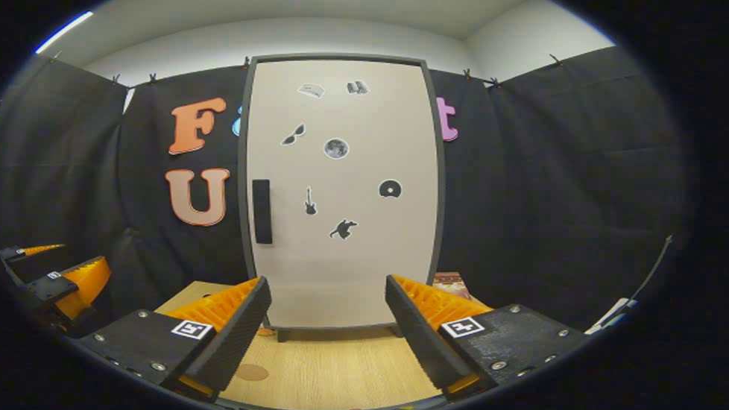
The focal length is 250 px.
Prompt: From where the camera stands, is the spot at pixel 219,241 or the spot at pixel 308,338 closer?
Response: The spot at pixel 308,338

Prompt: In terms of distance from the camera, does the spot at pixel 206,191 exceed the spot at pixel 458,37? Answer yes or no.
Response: No

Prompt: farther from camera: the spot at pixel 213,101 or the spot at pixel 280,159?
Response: The spot at pixel 213,101

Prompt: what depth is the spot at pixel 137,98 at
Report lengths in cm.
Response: 70.3 centimeters

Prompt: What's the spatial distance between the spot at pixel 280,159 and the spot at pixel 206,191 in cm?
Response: 73.6 centimeters

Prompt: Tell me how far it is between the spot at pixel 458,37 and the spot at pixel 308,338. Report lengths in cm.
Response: 313.7 centimeters

